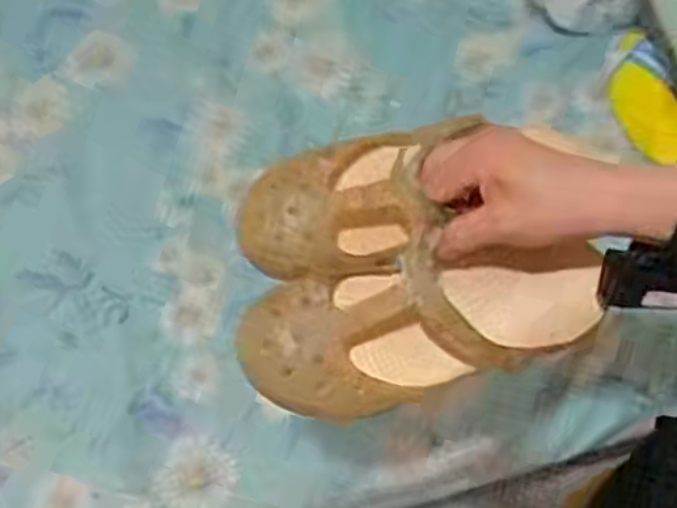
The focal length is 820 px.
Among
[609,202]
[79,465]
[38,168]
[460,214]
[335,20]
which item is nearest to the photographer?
[609,202]

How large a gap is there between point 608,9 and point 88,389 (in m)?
0.82

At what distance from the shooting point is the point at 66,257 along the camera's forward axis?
102.5cm

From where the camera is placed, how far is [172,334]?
3.304ft

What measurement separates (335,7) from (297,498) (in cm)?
67.2

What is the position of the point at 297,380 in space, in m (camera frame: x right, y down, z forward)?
(-0.026, 0.082, 0.532)

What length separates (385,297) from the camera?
1.708 ft

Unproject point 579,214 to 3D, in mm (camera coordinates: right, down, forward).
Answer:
(136, -23, 468)

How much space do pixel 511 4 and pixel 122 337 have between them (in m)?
0.68

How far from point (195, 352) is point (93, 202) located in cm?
23.7

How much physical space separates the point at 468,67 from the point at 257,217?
0.70 m

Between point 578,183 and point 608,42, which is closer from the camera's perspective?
point 578,183

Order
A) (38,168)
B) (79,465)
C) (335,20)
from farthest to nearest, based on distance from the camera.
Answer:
(335,20) > (38,168) > (79,465)

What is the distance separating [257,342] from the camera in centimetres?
52.7

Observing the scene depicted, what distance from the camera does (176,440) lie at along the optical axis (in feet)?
3.20

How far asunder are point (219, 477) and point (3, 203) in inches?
17.73

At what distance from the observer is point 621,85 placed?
3.509 feet

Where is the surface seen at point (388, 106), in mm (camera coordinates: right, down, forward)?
(65, -194, 1087)

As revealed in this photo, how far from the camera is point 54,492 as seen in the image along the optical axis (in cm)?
95.4

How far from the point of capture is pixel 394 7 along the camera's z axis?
1.18 metres

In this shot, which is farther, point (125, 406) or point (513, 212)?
point (125, 406)

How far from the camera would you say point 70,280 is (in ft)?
3.36

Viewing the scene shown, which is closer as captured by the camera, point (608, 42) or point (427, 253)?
point (427, 253)
